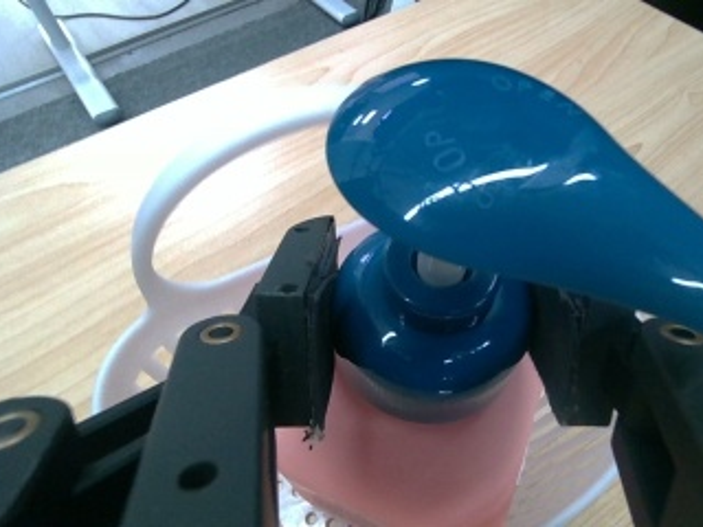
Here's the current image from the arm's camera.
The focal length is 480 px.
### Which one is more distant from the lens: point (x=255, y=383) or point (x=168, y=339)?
point (x=168, y=339)

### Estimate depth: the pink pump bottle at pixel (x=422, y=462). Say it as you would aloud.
ninety-two millimetres

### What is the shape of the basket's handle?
A rounded loop

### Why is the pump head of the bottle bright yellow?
It is not yellow; it is blue.

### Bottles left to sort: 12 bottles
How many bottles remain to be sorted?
12 bottles

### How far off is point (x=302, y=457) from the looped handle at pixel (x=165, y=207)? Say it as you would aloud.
sixty-two millimetres

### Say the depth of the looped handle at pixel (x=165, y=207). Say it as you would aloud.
one hundred six millimetres

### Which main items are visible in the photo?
A pump bottle, a basket, a table and gripper jaws

